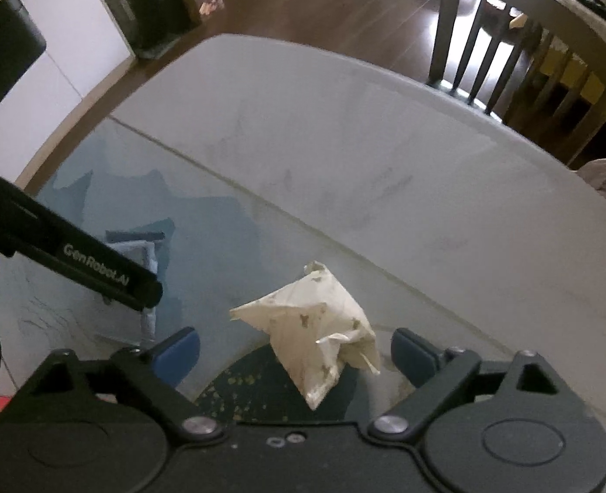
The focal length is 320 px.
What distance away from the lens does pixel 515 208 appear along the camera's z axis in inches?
9.00

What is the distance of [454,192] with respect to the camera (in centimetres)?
23.9

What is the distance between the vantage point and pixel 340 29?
1520mm

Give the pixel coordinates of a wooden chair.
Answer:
[522,37]

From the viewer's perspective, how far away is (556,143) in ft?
3.479

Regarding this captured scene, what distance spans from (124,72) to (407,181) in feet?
6.583

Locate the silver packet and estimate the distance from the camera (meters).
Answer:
[142, 247], 0.230 meters

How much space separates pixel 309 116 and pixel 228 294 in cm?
17.4

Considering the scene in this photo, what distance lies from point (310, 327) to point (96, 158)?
0.316 metres

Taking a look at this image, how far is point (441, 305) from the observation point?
209 mm

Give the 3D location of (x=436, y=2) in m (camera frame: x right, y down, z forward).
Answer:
(0.932, -1.707, 1.653)

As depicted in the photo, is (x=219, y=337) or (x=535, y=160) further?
(x=535, y=160)

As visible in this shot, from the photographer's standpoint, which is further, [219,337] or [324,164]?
[324,164]

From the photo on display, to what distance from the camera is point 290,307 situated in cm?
13.7

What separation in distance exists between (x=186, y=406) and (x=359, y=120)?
27.1 cm

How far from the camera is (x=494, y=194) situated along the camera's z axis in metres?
0.235

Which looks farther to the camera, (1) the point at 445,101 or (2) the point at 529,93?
(2) the point at 529,93

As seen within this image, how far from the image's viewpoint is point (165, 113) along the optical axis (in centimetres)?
31.0

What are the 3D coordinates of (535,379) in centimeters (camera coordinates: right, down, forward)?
(6.6, 3.7, 6.9)
